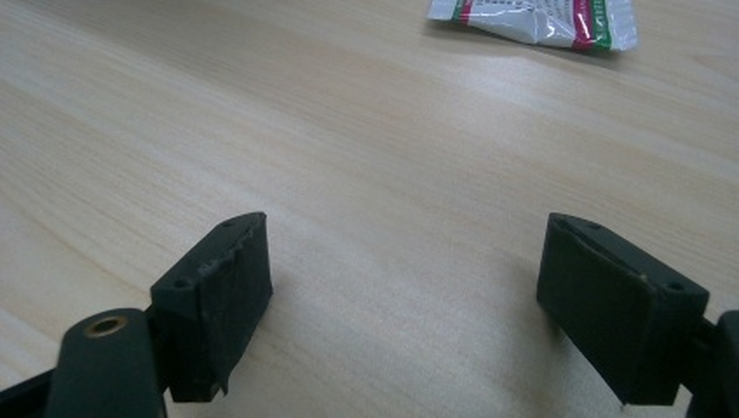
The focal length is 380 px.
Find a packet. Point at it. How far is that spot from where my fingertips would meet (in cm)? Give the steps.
Where the fingertips would meet: at (398, 230), depth ≈ 11.2 cm
Packet: at (569, 23), depth ≈ 15.5 cm
Forward = object depth - fingertip depth = 15.5 - 11.2 = 4.3 cm
Right of the fingertips ≈ 7.4 cm
Down from the fingertips ≈ -8.3 cm
Total distance = √(forward² + right² + down²) = √(4.3² + 7.4² + (-8.3)²) = 11.9 cm
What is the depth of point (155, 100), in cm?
14.1
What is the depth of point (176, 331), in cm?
6.1
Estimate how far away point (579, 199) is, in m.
0.119
